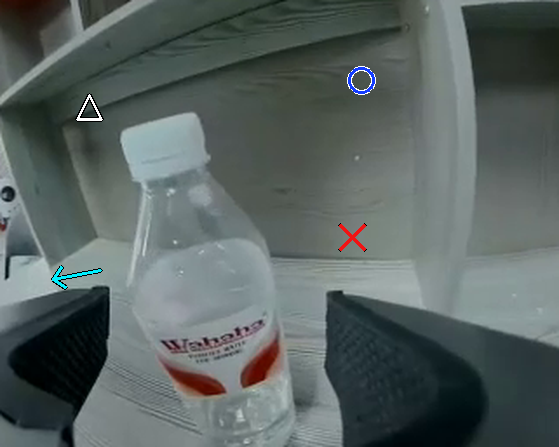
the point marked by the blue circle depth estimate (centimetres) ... 26.7
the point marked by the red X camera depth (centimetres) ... 36.5
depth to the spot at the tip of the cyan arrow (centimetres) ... 37.9
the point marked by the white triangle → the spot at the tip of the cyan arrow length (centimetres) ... 33.1
